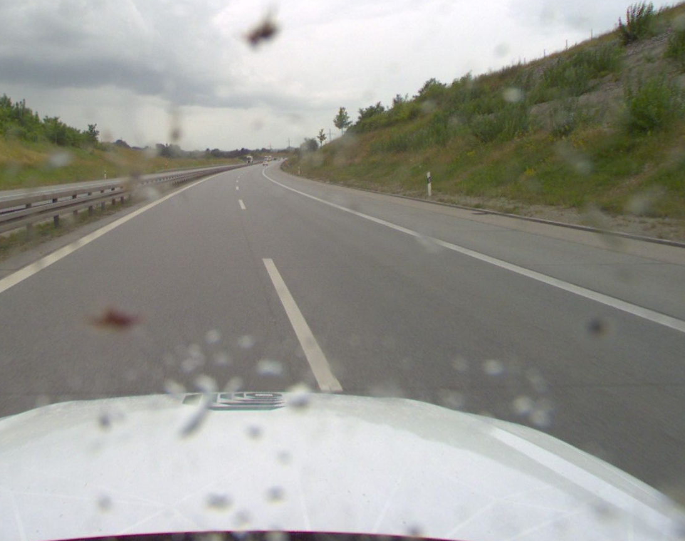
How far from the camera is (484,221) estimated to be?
17349 mm

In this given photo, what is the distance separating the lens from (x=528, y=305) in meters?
7.14

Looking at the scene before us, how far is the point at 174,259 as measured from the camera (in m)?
9.71

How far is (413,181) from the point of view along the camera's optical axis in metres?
34.2

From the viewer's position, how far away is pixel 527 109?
114 ft

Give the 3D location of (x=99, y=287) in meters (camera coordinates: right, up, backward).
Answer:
(-3.09, -0.24, -7.40)

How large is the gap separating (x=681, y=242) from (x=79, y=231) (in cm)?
1224

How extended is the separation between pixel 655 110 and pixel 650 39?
26107 millimetres

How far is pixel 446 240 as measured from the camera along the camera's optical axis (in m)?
12.9

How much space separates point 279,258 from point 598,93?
29.8 meters

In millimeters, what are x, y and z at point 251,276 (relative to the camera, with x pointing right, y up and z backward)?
(-1288, -77, -8355)

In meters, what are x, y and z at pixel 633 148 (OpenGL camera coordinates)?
(8.78, 3.91, -20.64)

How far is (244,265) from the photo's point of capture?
30.4ft

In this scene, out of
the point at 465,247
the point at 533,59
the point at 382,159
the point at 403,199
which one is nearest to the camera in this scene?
the point at 465,247

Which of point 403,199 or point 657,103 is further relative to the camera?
point 403,199

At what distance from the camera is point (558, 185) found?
833 inches

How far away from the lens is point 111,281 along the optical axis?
7.70 meters

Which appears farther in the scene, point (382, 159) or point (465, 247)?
point (382, 159)

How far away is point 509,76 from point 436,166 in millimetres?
32454

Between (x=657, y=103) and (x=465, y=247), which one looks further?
(x=657, y=103)

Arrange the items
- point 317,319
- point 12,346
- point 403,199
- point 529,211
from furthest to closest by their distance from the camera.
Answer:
point 403,199 → point 529,211 → point 317,319 → point 12,346

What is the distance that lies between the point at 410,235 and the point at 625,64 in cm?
3175

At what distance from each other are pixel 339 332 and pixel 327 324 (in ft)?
0.91
